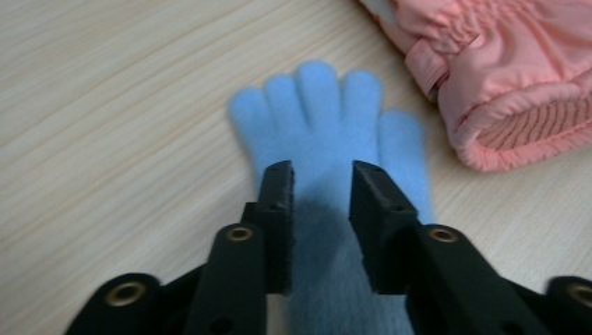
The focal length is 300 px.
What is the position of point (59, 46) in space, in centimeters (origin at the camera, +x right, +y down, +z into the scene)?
(-13.1, -6.7, 16.7)

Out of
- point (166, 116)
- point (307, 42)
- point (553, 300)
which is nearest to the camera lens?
point (553, 300)

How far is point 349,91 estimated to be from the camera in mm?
154

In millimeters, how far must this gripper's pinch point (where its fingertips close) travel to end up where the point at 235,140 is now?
53

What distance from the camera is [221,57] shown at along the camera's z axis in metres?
0.164

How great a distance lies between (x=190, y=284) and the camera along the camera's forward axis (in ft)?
0.215

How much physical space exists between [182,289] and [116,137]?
0.109 metres

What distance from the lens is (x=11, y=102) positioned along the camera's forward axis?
5.99 inches

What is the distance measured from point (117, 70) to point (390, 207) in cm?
15.8

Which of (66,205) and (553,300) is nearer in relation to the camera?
(553,300)

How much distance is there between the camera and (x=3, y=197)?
13.3 centimetres

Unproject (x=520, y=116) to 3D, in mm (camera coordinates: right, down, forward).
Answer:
(88, -20, 118)

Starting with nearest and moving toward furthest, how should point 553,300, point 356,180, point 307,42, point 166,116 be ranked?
1. point 553,300
2. point 356,180
3. point 166,116
4. point 307,42

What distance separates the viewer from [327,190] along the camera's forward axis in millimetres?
118

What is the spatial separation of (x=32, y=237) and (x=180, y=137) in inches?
2.88

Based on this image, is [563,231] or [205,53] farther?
[205,53]

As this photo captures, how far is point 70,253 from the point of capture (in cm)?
12.4

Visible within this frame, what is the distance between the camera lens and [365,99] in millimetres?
152

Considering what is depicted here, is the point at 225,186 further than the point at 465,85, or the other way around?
the point at 225,186

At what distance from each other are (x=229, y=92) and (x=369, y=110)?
0.233 ft

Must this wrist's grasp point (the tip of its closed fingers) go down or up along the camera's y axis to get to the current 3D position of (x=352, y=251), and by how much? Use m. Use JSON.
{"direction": "down", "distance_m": 0.021}

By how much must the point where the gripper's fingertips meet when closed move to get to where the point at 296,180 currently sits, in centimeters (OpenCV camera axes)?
(-0.9, -0.2, 0.7)

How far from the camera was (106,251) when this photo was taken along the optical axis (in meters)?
0.124

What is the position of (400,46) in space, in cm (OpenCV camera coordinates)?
(5.2, -6.0, 15.0)

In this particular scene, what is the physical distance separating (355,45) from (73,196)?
159 mm

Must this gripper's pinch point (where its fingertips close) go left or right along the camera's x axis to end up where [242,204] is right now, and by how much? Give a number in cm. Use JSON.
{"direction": "left", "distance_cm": 3.3}

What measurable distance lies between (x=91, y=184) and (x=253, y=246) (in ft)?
0.356
